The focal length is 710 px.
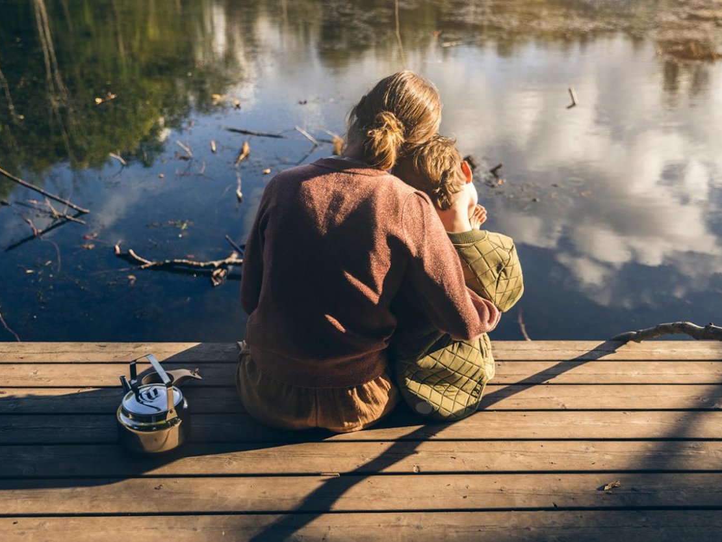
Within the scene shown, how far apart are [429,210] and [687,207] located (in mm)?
5397

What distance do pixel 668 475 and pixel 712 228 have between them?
479cm

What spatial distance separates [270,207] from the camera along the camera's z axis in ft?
6.51

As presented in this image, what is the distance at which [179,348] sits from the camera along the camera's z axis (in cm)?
277

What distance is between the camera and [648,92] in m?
9.41

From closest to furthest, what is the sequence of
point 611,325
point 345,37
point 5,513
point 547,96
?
point 5,513 < point 611,325 < point 547,96 < point 345,37

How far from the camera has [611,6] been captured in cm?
1429

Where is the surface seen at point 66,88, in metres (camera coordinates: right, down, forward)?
(-3.62, -2.25, 8.70)

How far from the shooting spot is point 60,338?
14.7 feet

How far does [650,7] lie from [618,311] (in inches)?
442

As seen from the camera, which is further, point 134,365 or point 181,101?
point 181,101

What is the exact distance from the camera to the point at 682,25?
1268 cm

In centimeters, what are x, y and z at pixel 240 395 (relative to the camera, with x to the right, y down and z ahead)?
(-40, 41, 235)

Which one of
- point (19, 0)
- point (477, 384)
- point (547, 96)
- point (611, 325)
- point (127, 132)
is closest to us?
point (477, 384)

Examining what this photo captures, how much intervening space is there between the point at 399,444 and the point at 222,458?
54cm

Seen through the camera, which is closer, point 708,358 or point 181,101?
point 708,358

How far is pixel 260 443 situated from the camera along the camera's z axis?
2176 millimetres

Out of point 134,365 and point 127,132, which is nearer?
point 134,365

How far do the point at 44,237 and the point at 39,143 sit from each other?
2114mm

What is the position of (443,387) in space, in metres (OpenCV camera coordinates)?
(0.27, 0.38, 2.29)

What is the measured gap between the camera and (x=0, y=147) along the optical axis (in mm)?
7017

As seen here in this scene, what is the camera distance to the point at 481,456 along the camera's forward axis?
84.7 inches

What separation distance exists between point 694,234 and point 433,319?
486cm
